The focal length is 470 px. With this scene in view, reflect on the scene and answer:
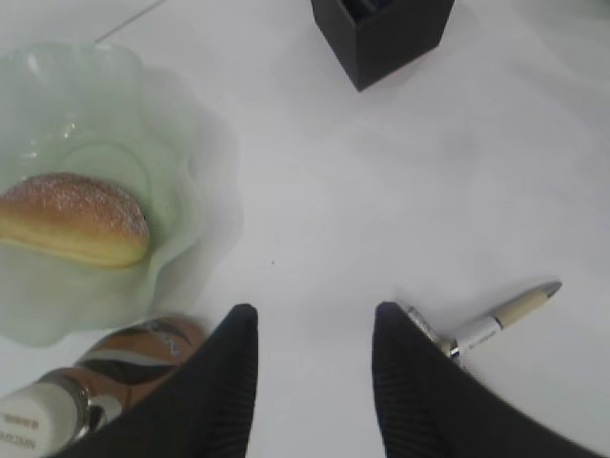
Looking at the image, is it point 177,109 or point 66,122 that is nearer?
point 177,109

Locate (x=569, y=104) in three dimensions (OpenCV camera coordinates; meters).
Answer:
(0.191, -0.079, 0.343)

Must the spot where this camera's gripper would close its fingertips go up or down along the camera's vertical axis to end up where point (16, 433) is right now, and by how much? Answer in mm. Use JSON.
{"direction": "down", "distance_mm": 60}

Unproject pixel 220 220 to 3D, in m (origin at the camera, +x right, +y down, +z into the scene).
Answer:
(-0.067, 0.006, 0.367)

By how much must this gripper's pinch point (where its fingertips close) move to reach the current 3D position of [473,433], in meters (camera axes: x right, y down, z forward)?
(0.021, -0.001, -0.054)

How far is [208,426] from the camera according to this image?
0.069 metres

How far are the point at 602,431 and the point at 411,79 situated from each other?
11.02 inches

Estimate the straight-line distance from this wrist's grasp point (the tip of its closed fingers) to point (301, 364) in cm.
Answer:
24.0

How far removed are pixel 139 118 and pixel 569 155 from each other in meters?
0.320

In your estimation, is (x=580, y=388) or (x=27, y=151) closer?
(x=580, y=388)

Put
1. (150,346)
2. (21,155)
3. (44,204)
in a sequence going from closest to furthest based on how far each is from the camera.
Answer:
(150,346), (44,204), (21,155)

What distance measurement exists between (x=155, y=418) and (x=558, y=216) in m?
0.334

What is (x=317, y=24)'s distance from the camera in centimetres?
36.9

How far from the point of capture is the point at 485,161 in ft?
1.134

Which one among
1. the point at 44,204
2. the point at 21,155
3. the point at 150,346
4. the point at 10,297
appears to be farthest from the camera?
the point at 21,155

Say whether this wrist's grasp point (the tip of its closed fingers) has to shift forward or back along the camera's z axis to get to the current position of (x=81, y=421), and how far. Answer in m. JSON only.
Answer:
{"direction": "forward", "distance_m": 0.092}

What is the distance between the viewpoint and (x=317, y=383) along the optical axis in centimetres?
34.4

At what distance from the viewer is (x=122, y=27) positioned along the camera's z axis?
1.303ft

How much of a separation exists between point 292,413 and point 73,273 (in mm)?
198

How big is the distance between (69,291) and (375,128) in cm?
26.3

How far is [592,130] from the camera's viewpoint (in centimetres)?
33.9

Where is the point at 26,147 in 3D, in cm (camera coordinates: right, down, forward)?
(-22.3, -5.3, 37.7)

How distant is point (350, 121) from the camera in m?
0.362

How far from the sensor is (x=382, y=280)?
1.135 ft

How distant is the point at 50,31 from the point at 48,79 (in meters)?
0.080

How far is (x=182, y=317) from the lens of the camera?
362mm

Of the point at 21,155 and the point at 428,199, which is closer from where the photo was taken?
the point at 428,199
